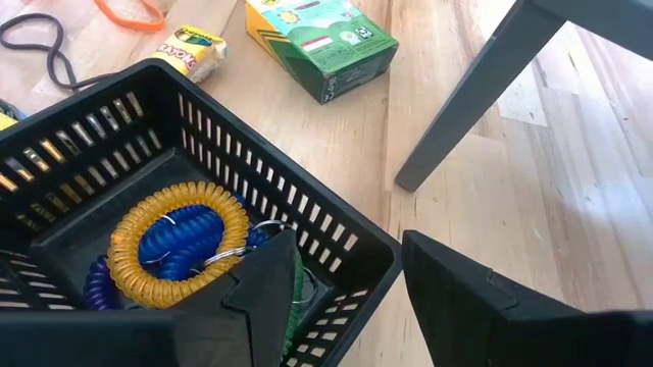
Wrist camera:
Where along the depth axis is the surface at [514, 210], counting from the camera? 218 mm
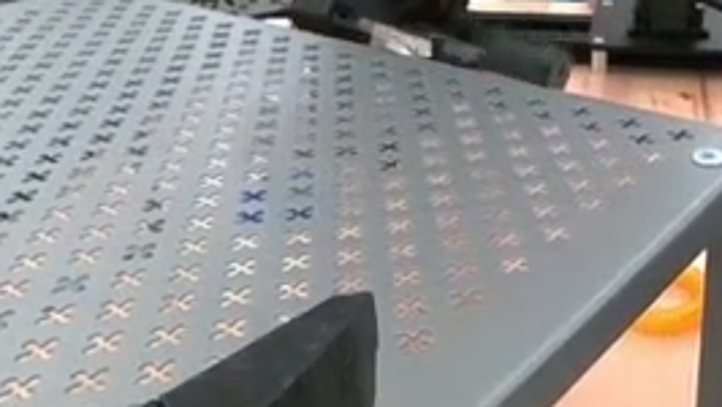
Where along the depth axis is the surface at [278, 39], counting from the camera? 340 mm
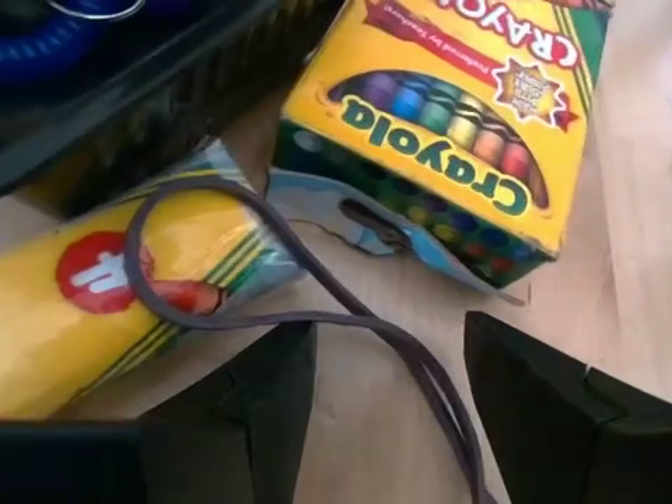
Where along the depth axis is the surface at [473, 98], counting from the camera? 116 mm
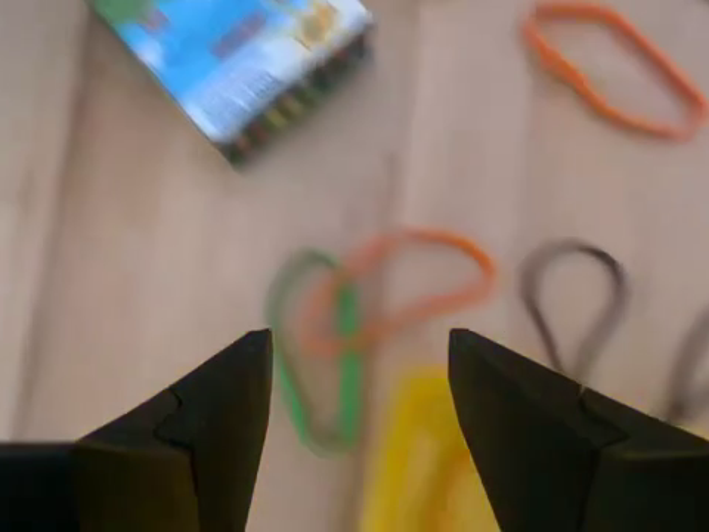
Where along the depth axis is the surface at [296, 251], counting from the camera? 187 mm
